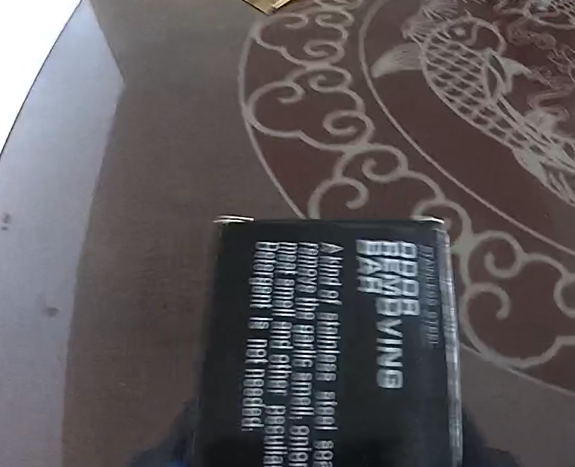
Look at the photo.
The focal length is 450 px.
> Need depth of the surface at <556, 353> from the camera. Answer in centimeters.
12 cm.
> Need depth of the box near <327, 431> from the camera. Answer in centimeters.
9 cm.
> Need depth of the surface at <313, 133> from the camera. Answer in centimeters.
17 cm.
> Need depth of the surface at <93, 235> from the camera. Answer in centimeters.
16 cm.
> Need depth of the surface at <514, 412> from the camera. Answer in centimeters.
11 cm.
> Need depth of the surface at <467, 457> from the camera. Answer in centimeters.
8 cm.
